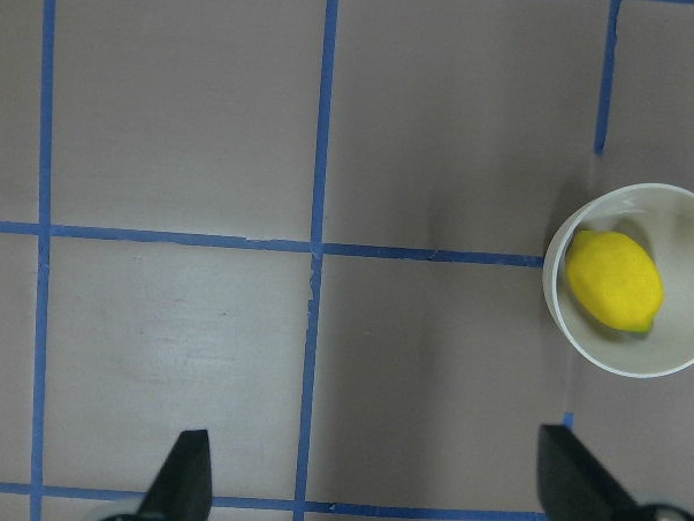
Compared with the jaws, is the lemon at pixel (x=614, y=276) on the left or the right?
right
So how far away from us is the bowl at pixel (x=654, y=212) in this picture (inches)?
17.8
Where do I need to move, side to side and up and down, to be pointing at the bowl at pixel (x=654, y=212) (inches)?
right 10.3 / up 2.1
Along the approach vector, what's the offset from the TCP to the lemon at pixel (x=614, y=276) (inches)?
10.6
